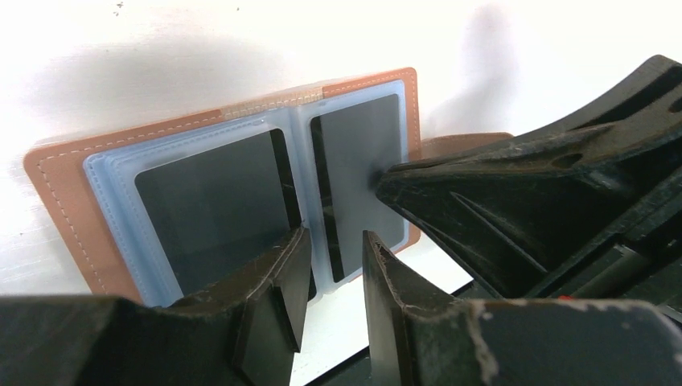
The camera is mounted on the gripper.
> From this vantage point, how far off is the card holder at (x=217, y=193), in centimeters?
13.3 centimeters
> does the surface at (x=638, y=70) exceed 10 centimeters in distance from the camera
Yes
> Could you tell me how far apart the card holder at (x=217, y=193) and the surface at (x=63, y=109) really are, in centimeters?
5.3 centimeters
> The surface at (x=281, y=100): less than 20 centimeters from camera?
Yes
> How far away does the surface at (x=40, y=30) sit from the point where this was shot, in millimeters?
94 millimeters
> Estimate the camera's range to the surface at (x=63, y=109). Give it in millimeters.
102 millimeters
